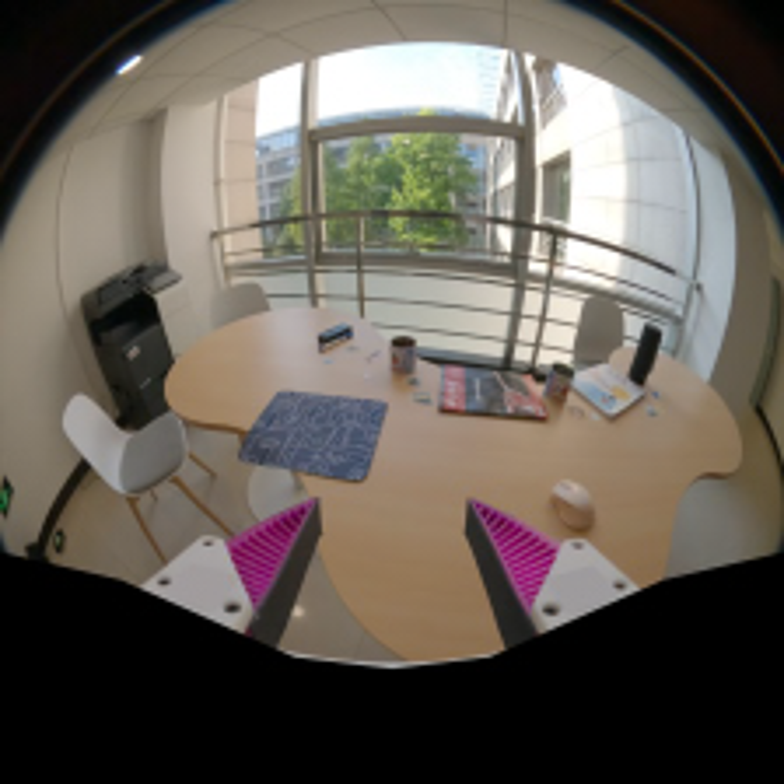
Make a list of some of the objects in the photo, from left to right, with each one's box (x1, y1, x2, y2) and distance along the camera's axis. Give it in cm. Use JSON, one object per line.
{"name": "white chair", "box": [214, 284, 270, 329], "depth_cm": 159.6}
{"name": "dark blue patterned placemat", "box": [238, 392, 388, 480], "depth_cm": 65.0}
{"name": "mug", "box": [392, 336, 416, 374], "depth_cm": 82.5}
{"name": "magazine", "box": [438, 364, 546, 420], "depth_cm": 78.0}
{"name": "mug", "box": [546, 364, 574, 402], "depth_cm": 71.2}
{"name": "beige computer mouse", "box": [553, 480, 595, 532], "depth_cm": 44.8}
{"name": "white chair", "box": [574, 294, 623, 371], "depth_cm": 142.2}
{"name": "magazine", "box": [574, 364, 644, 416], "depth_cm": 77.7}
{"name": "black cylindrical object", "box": [630, 326, 662, 385], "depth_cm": 75.8}

